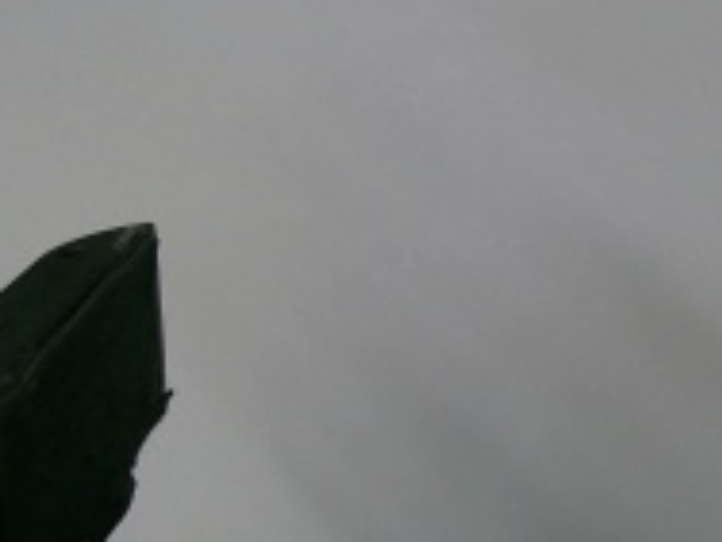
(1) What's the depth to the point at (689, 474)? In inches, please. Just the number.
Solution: 7.7
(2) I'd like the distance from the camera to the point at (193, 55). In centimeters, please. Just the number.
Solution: 29.3
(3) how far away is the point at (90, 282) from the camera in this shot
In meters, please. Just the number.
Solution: 0.084
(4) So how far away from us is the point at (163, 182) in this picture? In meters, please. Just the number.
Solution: 0.265
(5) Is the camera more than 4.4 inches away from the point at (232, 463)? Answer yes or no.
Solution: yes
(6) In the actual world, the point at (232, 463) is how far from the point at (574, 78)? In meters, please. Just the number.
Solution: 0.156
